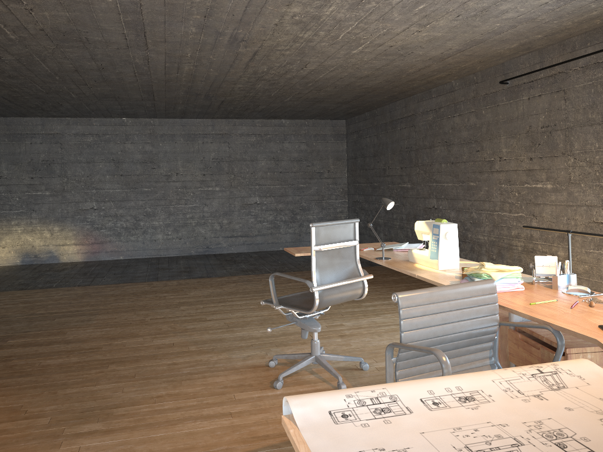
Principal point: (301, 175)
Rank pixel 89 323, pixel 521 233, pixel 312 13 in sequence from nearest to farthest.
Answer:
pixel 312 13
pixel 89 323
pixel 521 233

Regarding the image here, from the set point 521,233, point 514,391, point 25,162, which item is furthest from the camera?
point 25,162

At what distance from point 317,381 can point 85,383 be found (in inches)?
58.5

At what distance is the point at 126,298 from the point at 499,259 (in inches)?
165

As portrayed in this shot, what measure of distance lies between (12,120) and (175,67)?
5185 mm

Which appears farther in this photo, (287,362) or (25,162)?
(25,162)

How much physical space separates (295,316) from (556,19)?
311cm

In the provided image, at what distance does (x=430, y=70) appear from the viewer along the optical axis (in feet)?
19.7

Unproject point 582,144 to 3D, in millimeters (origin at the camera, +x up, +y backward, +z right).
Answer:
(277, -4634, 2501)

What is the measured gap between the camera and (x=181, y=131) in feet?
32.4

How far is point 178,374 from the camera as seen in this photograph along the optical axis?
3.47 metres

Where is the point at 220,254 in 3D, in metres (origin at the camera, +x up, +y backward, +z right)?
(-1.50, -9.87, -1.54)

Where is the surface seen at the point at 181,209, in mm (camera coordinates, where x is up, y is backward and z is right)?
(-649, -9838, -2268)

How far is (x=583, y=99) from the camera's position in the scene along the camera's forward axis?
460cm

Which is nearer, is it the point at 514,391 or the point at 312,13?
the point at 514,391

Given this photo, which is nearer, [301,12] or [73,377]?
[73,377]

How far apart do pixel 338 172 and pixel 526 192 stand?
18.1ft

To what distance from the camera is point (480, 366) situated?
203 centimetres

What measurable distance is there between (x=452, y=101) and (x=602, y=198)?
8.62 ft

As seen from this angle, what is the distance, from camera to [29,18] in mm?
3835

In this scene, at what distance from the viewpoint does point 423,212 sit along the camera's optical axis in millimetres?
7515

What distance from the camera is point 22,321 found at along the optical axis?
492 centimetres

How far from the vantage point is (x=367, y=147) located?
9542 millimetres
